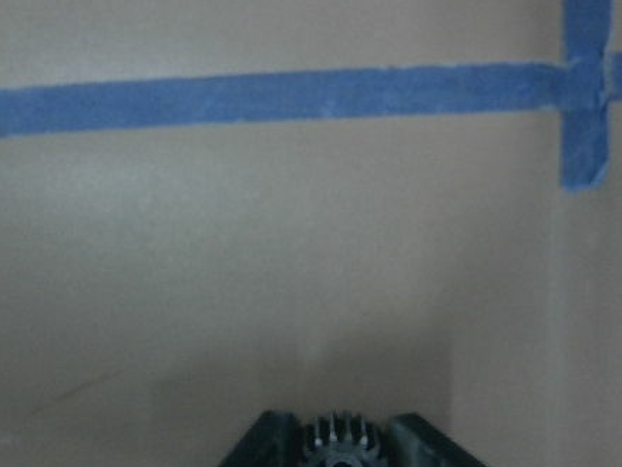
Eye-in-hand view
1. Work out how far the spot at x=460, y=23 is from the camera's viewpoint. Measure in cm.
13.3 centimeters
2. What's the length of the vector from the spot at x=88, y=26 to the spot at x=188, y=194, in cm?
4.0 centimeters
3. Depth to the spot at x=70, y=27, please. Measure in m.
0.133 meters
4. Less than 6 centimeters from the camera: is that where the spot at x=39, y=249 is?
nope
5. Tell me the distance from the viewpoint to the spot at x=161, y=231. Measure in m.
0.141 meters
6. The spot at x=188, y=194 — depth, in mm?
140 millimeters
